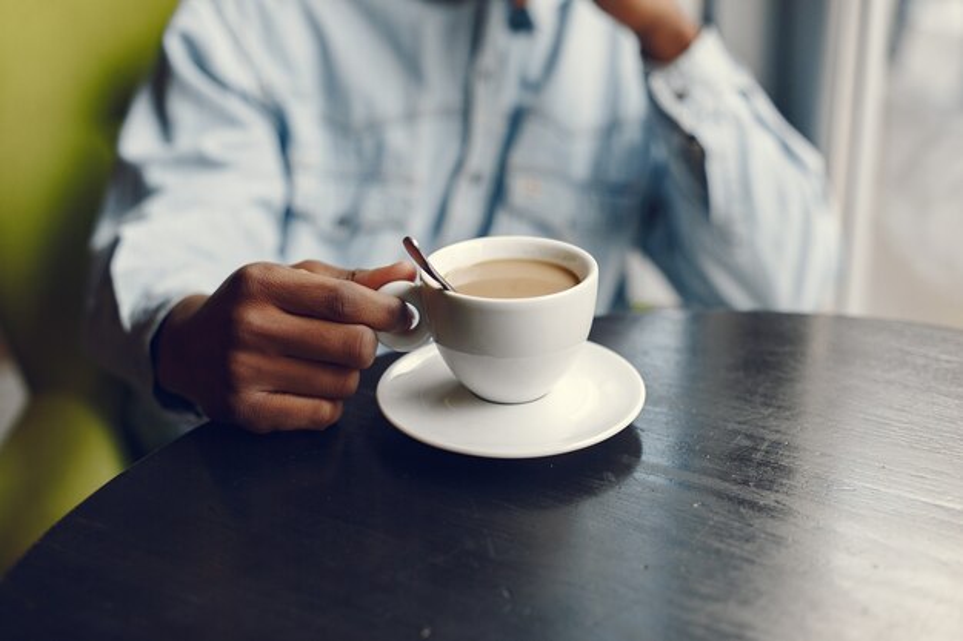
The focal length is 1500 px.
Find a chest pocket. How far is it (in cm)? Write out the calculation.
Pixel: (576, 177)
Endpoints: (506, 177), (645, 177)
Size in the image = 645 - 506 = 139 px
Actual size: about 12.1 cm
Distance from the camera = focal length * actual size / size in the image = 1500 * 12.1 / 139 = 130.6 cm
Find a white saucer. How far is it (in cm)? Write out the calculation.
Pixel: (522, 423)
Endpoints: (383, 408), (642, 405)
Size in the image = sqrt((642 - 383)^2 + (408 - 405)^2) = 259 px
Actual size: about 15.7 cm
Distance from the camera = focal length * actual size / size in the image = 1500 * 15.7 / 259 = 90.9 cm
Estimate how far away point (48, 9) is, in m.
1.19
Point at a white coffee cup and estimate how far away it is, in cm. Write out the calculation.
Pixel: (502, 323)
Endpoints: (379, 334), (594, 312)
Size in the image = sqrt((594 - 379)^2 + (334 - 312)^2) = 216 px
Actual size: about 12.8 cm
Distance from the camera = focal length * actual size / size in the image = 1500 * 12.8 / 216 = 88.9 cm
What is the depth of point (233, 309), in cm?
93.2
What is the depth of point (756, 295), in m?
1.30
